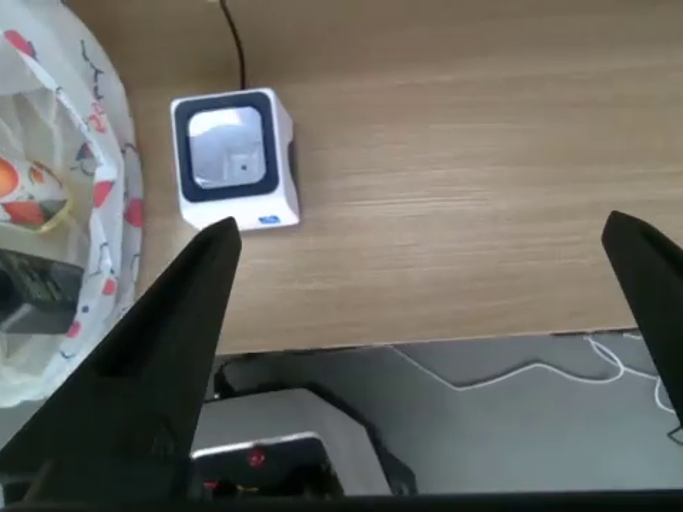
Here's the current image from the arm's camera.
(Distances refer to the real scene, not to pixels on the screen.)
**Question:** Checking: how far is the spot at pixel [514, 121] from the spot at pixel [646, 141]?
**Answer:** approx. 13.0 centimetres

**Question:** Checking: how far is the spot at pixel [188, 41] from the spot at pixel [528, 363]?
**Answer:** approx. 97.8 centimetres

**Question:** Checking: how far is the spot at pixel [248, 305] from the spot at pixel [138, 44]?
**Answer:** approx. 29.7 centimetres

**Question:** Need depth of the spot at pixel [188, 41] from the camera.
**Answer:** approx. 48.8 centimetres

